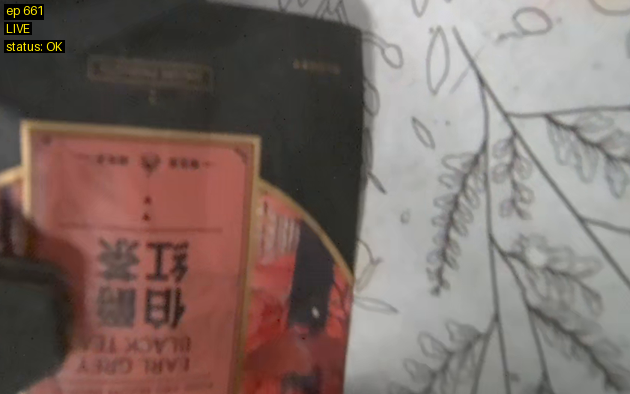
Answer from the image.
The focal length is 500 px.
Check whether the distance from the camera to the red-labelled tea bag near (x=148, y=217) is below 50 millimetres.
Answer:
nope
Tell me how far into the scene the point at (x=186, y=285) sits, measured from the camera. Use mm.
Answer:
Estimated at 89 millimetres.
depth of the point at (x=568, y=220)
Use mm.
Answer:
It's 87 millimetres away.
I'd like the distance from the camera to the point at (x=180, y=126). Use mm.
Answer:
Depth: 83 millimetres.
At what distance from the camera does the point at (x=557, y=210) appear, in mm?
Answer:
The point at (x=557, y=210) sits about 87 millimetres away.
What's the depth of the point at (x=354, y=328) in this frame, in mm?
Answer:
Depth: 101 millimetres.
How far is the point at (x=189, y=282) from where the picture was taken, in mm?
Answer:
Around 89 millimetres.
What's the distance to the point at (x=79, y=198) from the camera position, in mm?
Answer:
The depth is 81 millimetres.
